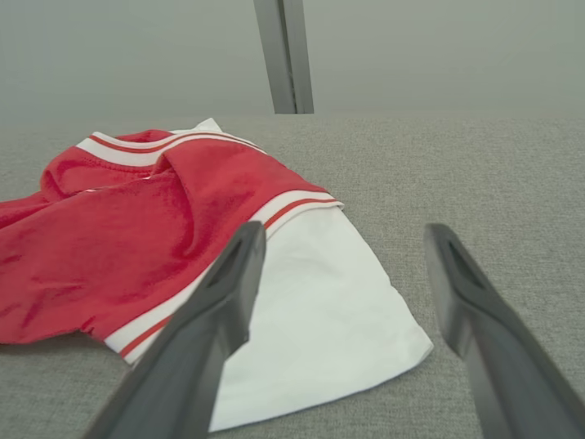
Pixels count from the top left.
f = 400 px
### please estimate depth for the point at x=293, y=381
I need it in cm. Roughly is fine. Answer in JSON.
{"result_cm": 19}

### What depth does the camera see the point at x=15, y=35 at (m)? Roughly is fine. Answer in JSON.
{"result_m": 0.74}

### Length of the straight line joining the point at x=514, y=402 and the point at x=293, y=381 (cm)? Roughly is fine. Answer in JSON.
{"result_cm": 14}

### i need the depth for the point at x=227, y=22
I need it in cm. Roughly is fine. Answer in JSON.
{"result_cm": 67}

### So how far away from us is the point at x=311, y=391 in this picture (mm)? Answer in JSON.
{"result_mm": 183}

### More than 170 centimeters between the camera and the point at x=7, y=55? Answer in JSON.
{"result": false}

